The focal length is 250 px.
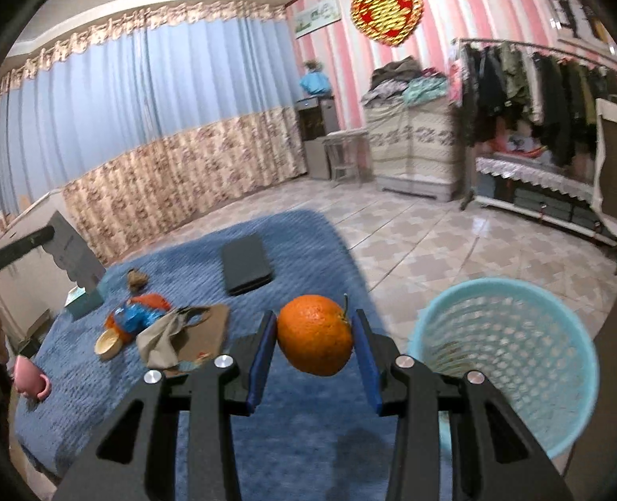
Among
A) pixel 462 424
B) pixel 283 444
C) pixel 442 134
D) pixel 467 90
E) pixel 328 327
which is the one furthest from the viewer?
pixel 442 134

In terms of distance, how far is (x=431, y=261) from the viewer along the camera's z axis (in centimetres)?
112.9

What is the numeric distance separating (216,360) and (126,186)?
253.3 cm

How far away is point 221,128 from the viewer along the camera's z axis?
230.8 centimetres

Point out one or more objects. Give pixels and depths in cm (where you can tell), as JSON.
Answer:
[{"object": "clothes rack", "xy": [542, 110]}, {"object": "small brown scrap", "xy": [136, 279], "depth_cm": 39.2}, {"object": "black case", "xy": [246, 263], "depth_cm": 39.2}, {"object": "cabinet", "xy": [411, 138], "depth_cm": 167.1}, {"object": "light-blue mesh trash basket", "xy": [510, 361]}, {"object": "round yellow lid", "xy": [107, 345]}]

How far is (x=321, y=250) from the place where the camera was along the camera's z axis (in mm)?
409

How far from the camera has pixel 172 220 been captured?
2247 millimetres

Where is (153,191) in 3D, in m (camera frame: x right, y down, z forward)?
(-1.531, -0.578, 2.017)

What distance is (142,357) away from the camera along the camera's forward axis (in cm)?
23.5

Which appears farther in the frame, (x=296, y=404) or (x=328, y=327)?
(x=296, y=404)

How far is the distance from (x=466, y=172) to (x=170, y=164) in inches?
108.52

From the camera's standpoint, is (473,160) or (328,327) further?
(473,160)

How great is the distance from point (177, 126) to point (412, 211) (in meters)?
2.329

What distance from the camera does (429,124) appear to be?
1.504m

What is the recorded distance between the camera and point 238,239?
47.0 cm

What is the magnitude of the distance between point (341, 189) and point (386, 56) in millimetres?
1528

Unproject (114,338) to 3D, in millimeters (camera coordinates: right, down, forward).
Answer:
(-300, 135, 271)

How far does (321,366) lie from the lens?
0.349ft
